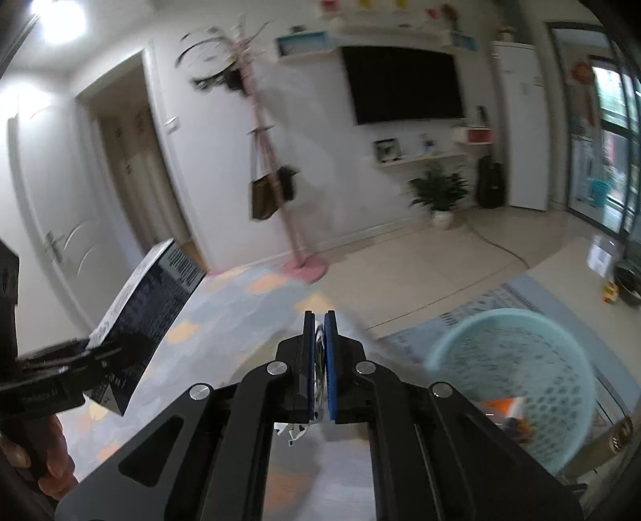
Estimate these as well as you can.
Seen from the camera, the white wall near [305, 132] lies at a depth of 1.53 meters.
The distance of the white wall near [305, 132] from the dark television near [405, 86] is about 0.85 meters.
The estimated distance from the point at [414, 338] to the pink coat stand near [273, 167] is 1.19 meters.
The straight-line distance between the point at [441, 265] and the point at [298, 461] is 1.56 meters.
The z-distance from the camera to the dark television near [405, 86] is 1.42 meters.
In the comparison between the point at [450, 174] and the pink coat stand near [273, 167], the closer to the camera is the pink coat stand near [273, 167].
